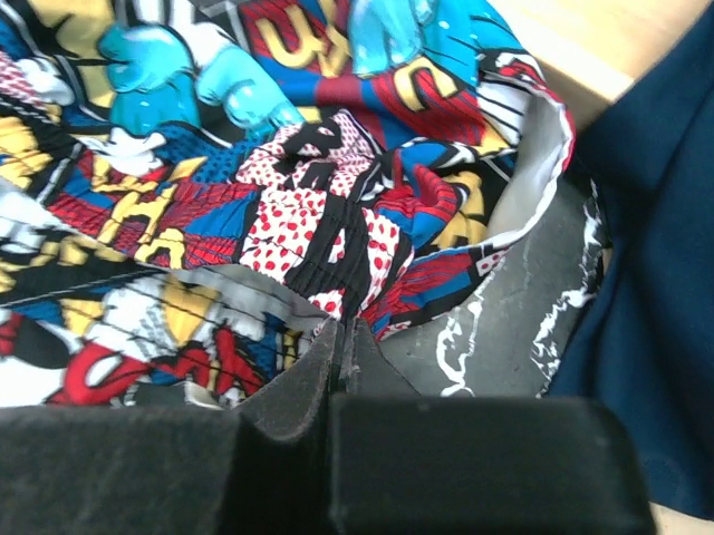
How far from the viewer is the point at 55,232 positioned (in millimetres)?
236

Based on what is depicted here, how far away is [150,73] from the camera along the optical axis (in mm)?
231

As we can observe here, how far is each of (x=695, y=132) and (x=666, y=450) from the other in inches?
5.69

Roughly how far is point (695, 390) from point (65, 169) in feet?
0.883

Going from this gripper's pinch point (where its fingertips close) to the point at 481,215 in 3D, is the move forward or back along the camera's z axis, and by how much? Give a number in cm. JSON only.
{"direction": "forward", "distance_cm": 6.0}

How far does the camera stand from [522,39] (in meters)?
0.229

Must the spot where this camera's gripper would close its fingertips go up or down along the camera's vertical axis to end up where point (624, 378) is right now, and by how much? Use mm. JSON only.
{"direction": "down", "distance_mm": 35}

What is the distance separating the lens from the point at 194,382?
9.48 inches

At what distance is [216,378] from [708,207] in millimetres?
243

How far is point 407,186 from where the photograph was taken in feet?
0.640

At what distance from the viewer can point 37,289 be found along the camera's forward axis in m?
0.231

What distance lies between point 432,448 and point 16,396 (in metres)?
0.271

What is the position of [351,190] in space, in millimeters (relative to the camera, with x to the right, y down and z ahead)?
(-2, -28, 175)

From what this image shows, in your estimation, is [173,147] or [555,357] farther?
[555,357]

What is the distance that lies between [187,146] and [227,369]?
0.107 meters

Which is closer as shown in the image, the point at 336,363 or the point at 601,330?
the point at 336,363

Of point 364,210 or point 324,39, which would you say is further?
point 324,39

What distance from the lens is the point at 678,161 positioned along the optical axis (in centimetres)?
22.0

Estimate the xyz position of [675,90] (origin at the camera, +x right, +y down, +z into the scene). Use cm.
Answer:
(14.9, -8.3, 22.0)

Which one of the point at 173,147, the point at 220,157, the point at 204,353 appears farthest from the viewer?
the point at 204,353

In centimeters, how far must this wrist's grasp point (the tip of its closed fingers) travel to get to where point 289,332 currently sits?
10.3

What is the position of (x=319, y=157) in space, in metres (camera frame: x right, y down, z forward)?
(-0.014, -0.043, 0.188)

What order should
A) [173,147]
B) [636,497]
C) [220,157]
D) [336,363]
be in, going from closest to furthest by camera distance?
1. [636,497]
2. [336,363]
3. [220,157]
4. [173,147]

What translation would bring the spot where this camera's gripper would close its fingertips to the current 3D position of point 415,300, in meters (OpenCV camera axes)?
(0.025, -0.007, 0.026)

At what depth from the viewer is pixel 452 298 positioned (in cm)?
17.9

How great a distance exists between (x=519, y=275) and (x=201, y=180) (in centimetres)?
17.3

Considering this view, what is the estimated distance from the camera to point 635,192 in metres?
0.241
